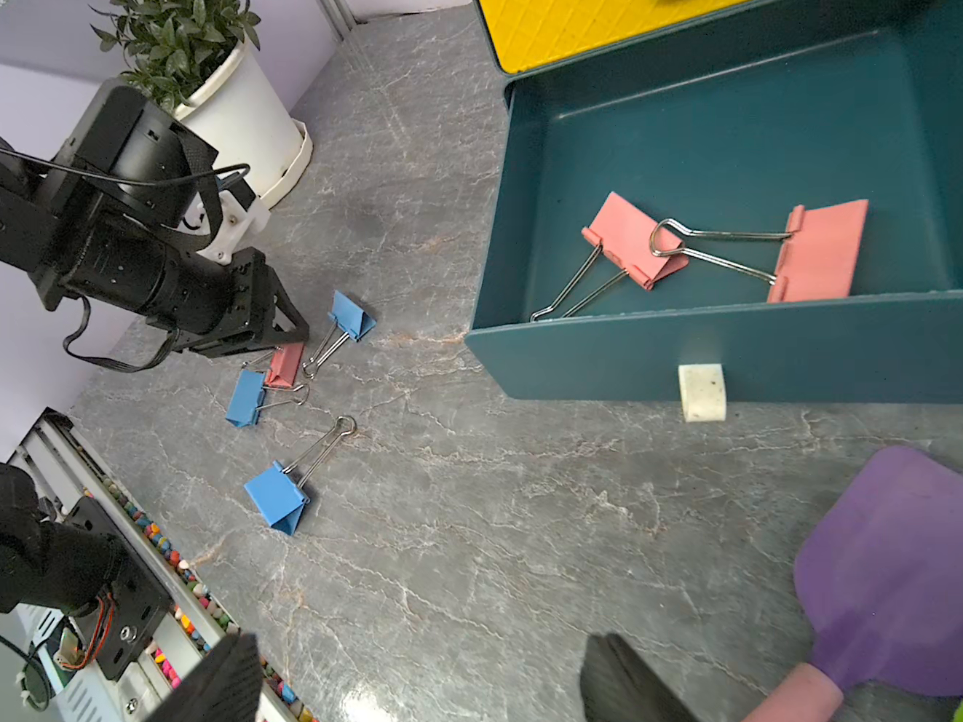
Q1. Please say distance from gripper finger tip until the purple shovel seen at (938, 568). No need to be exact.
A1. Estimated at 25 cm.

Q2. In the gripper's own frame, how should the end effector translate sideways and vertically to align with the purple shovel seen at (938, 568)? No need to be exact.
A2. Shift 22 cm to the right and 7 cm down.

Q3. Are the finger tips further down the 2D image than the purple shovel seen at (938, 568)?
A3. Yes.

